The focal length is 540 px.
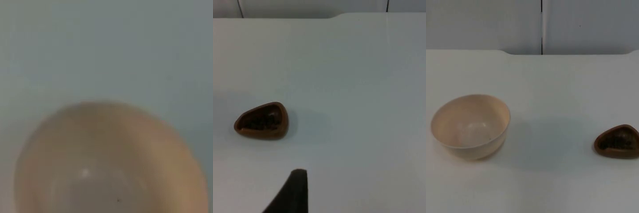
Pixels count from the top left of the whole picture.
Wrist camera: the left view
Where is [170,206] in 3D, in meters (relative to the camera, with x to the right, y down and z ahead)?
(0.054, 0.085, 0.459)

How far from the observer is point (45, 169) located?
0.452 m

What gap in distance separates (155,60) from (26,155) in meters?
0.174

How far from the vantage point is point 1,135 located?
1.506 ft

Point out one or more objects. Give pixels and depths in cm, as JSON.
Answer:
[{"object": "bowl", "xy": [110, 194], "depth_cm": 45.3}]

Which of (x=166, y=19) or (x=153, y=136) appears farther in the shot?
(x=166, y=19)

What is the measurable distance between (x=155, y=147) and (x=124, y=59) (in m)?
0.118

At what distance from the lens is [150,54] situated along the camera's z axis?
547mm

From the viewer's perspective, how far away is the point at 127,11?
0.568m

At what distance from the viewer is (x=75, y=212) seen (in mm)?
440

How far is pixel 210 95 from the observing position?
540 millimetres

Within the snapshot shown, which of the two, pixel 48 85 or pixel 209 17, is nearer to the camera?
pixel 48 85

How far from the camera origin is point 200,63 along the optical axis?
1.830 feet

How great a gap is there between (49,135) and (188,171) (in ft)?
0.390

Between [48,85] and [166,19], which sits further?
[166,19]

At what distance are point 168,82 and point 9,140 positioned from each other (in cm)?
17.0

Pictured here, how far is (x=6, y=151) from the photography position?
453mm

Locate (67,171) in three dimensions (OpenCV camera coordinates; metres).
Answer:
(-0.033, 0.054, 0.453)
